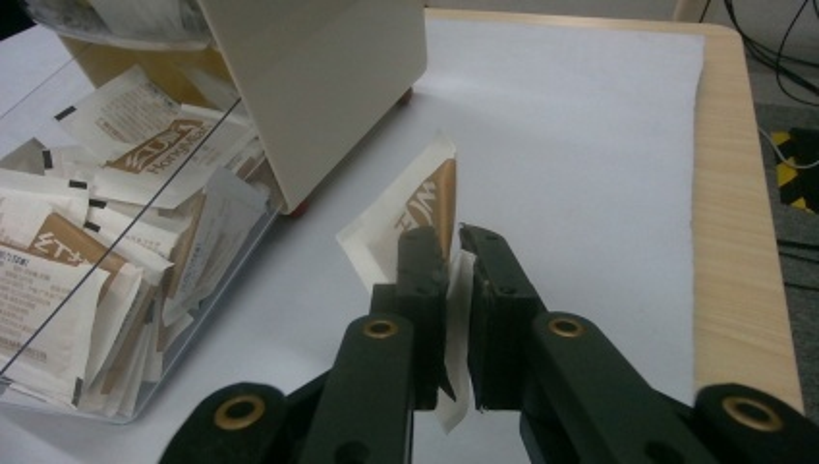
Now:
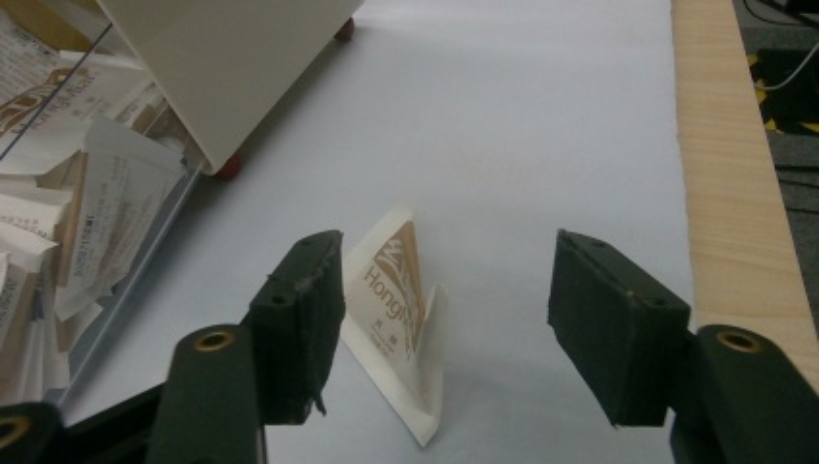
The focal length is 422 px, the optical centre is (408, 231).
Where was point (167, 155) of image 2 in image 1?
[257, 197]
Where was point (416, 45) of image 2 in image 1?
[465, 115]
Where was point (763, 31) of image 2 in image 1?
[797, 111]
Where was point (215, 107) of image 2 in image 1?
[298, 161]
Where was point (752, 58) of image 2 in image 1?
[784, 137]
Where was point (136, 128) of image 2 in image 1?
[239, 175]
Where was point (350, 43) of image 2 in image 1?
[407, 107]
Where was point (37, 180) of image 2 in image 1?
[159, 211]
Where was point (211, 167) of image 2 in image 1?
[287, 208]
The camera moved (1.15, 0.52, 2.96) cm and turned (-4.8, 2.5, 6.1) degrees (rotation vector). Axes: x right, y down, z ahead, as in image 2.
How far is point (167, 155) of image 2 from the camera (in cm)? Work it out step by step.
Match in image 1: (257, 197)
Lens distortion: small
Corrected for the turn = (257, 197) rotated by (4.8, -2.5, -6.1) degrees = (230, 178)
Shift in x = 230 - 167 = 63 px
Pixels from centre = 230 - 408 = -178 px
Depth = (focal length × move right - pixels from centre × move ahead) / shift = (422 × 1.15 - (-178) × 2.96) / 63 = (485.3 - (-526.88)) / 63 = 1012.18 / 63 = 16.1 cm
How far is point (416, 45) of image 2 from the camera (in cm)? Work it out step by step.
Match in image 1: (465, 115)
Lens distortion: small
Corrected for the turn = (465, 115) rotated by (4.8, -2.5, -6.1) degrees = (433, 72)
Shift in y = 72 - 45 = 27 px
Pixels from centre = 72 - 231 = -159 px
Depth = (focal length × move down - pixels from centre × move ahead) / shift = (422 × 0.52 - (-159) × 2.96) / 27 = (219.44 - (-470.64)) / 27 = 690.08 / 27 = 25.6 cm
